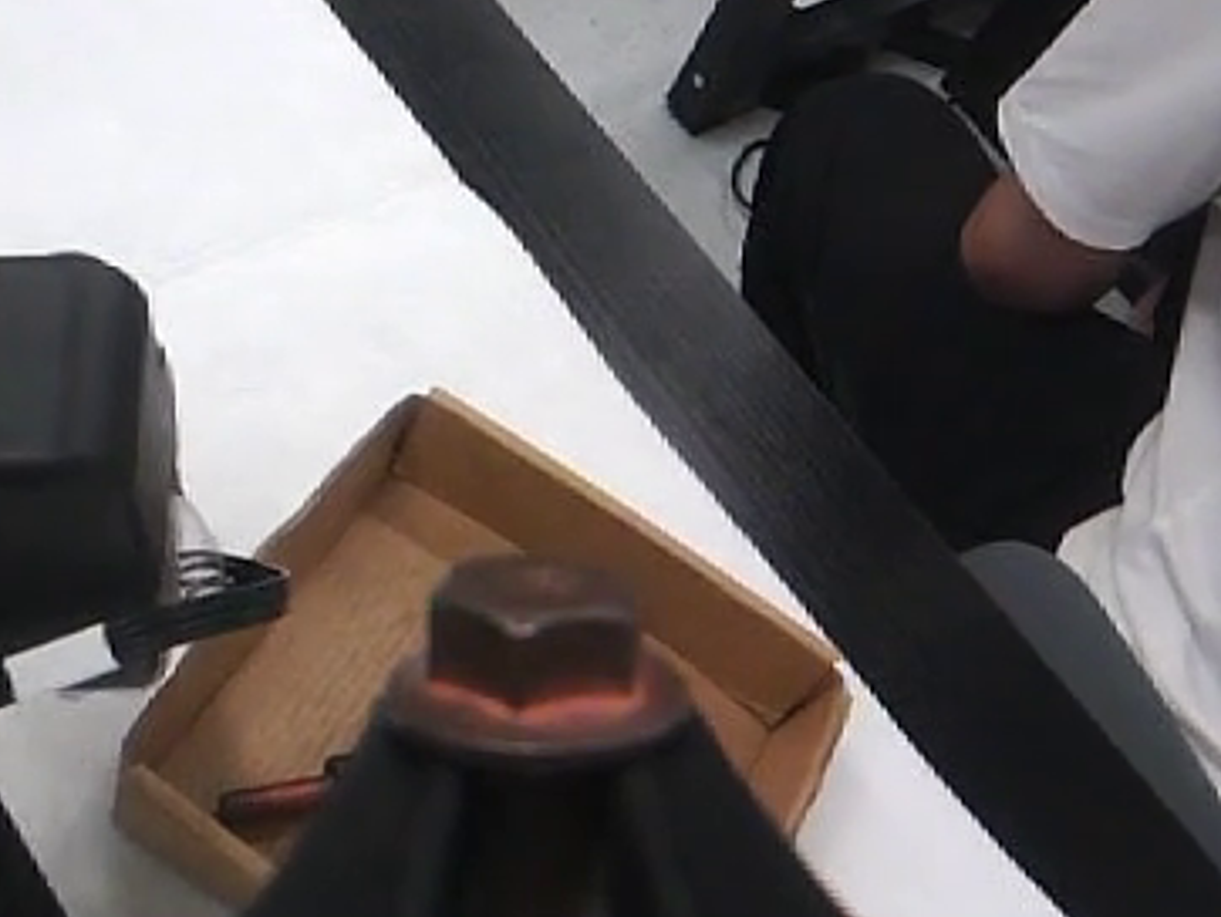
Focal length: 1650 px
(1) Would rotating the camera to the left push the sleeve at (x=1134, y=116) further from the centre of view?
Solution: yes
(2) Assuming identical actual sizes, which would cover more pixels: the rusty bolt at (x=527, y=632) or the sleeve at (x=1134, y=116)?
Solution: the rusty bolt
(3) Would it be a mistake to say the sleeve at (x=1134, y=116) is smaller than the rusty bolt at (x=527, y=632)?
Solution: yes
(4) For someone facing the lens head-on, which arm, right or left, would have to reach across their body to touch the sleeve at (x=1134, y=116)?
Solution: right
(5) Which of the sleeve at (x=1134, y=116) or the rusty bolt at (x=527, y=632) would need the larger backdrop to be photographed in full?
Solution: the sleeve
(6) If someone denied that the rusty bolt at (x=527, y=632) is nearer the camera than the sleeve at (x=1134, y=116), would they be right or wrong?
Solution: wrong
